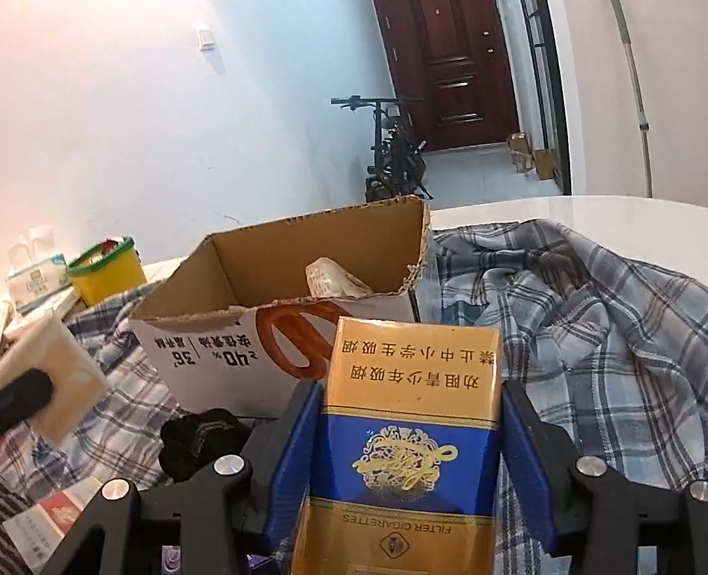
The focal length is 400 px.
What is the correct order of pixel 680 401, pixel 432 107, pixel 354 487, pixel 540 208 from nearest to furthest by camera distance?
pixel 354 487 < pixel 680 401 < pixel 540 208 < pixel 432 107

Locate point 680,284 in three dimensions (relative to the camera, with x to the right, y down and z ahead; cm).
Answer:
(24.3, -0.2, 23.0)

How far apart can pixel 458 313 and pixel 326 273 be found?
4.20 inches

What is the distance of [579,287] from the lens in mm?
275

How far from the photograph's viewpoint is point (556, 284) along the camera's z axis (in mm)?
289

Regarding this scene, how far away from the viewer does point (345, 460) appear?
10.1 centimetres

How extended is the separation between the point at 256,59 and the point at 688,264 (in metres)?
1.754

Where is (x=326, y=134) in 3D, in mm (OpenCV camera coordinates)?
(-170, -871, 2190)

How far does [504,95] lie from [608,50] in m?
2.736

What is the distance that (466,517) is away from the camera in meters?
0.088

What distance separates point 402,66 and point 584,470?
4.229 m

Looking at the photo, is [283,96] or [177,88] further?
[283,96]

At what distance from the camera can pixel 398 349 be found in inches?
4.51

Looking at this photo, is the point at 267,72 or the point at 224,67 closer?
the point at 224,67

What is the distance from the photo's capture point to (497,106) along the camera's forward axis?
3556 millimetres

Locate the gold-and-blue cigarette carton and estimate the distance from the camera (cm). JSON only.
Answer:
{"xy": [402, 456], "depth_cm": 9.9}

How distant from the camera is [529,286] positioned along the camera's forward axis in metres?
0.281

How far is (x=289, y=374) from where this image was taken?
24.0cm

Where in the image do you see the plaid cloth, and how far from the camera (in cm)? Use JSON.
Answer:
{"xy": [635, 358], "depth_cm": 21.4}
